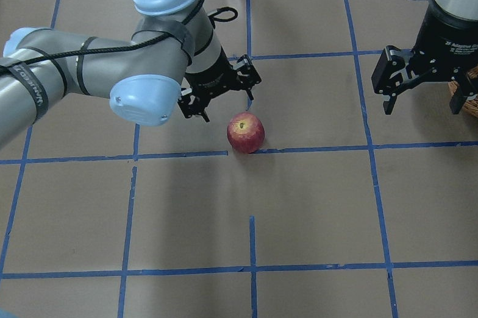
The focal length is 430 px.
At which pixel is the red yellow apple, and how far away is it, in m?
(246, 130), 0.840 m
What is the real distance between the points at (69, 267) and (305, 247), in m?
0.444
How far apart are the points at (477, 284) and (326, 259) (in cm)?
26.5
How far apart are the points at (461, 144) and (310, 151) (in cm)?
30.6
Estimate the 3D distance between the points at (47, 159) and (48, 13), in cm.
41.9
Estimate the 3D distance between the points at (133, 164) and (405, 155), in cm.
55.9
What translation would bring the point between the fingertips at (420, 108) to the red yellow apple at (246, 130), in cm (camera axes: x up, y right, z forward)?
-1.5, -24.1, 24.5
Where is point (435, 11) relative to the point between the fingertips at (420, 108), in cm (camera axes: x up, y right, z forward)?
9.0, -3.8, -12.9
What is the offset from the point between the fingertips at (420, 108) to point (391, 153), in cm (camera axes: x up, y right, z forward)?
-6.0, 5.4, 27.1
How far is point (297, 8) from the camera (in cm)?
103.6
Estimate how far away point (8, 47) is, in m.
0.520
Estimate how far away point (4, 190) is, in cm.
87.6
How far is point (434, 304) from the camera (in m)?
0.743
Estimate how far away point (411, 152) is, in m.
0.864
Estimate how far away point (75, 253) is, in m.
0.814
